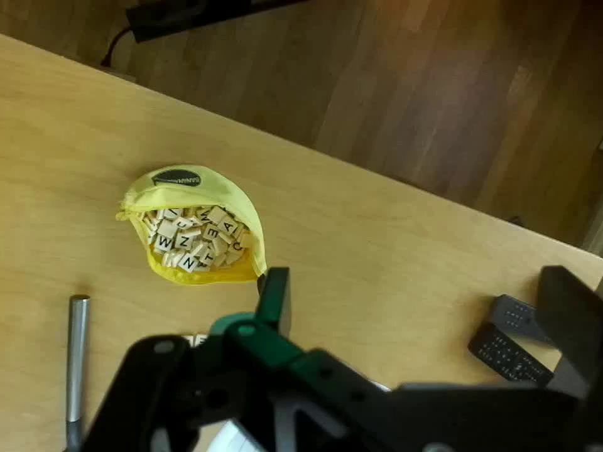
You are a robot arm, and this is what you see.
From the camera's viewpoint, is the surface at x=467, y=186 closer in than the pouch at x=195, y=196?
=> nope
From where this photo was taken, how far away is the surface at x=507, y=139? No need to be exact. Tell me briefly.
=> 141cm from the camera.
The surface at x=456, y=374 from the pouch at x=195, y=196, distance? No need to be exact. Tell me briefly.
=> That's roughly 49cm.
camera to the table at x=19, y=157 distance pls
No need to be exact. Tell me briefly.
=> Roughly 52cm.
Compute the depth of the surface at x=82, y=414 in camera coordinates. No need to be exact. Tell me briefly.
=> I'd say 59cm.
